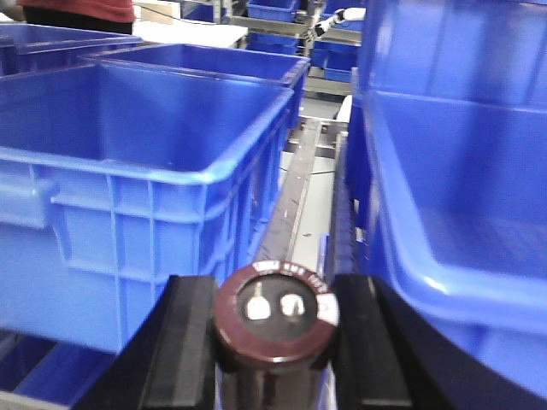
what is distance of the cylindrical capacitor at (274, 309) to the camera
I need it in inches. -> approximately 3.6 inches
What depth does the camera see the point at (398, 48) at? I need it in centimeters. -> approximately 60.0 centimeters
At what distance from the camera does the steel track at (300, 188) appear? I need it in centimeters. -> approximately 66.3 centimeters
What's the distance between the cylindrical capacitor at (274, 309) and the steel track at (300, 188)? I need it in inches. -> approximately 22.5 inches
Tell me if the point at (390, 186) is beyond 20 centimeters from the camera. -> yep
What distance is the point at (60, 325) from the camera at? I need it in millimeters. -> approximately 328 millimeters
